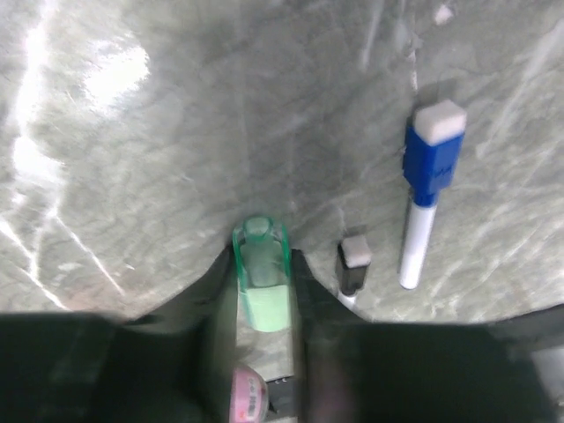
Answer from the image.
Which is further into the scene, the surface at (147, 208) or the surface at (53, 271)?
the surface at (53, 271)
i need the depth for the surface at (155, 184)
11.5 centimeters
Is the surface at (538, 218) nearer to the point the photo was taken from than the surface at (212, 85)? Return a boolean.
false
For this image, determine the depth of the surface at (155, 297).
17.0 centimeters
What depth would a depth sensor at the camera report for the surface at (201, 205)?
12.6 centimeters
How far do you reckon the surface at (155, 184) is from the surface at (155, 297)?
7.7 centimeters
